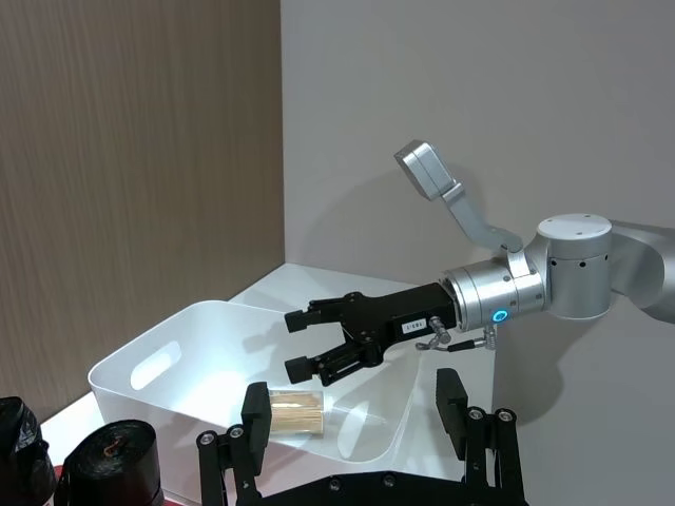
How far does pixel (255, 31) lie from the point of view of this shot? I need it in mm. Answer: 776mm
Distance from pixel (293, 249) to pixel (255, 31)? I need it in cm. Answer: 46.6cm
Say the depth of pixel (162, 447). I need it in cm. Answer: 37.5cm
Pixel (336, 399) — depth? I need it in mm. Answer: 522mm
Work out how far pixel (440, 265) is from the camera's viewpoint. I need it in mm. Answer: 874mm
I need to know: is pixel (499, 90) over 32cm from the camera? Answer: yes
